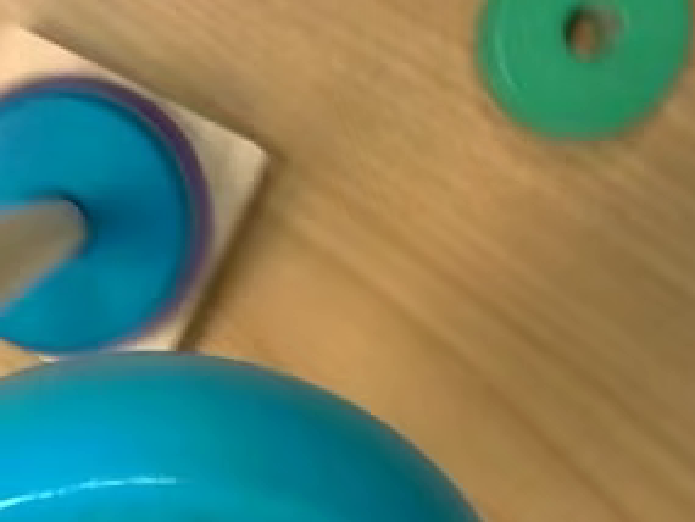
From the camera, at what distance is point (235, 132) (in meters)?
0.290

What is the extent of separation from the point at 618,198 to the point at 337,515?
26.0 cm

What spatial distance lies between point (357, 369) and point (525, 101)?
0.093 metres

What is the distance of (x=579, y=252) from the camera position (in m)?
0.312

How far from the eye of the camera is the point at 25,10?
27.6cm

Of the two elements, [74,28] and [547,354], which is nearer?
[74,28]

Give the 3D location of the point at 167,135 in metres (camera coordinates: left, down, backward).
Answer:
(0.046, -0.032, -0.240)

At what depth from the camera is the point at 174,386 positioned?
0.237 ft

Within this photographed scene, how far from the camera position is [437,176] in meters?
0.302

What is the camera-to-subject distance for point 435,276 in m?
0.305

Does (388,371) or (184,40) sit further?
(388,371)

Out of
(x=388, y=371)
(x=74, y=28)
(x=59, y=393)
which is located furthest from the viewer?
(x=388, y=371)

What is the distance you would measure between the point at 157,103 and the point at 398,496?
0.214 m

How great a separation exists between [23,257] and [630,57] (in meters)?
0.190

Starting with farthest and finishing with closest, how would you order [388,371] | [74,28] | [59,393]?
[388,371]
[74,28]
[59,393]

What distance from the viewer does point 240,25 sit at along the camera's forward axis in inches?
11.29

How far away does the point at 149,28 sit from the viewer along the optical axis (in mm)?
282

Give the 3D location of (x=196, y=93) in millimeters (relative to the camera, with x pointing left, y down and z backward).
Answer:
(46, -50, -287)

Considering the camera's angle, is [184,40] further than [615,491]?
No

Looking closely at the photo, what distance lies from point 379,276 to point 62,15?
0.124 m

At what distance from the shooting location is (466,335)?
309mm

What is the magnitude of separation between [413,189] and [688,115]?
84mm

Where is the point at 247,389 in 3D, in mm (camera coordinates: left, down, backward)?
(8, 10, -75)
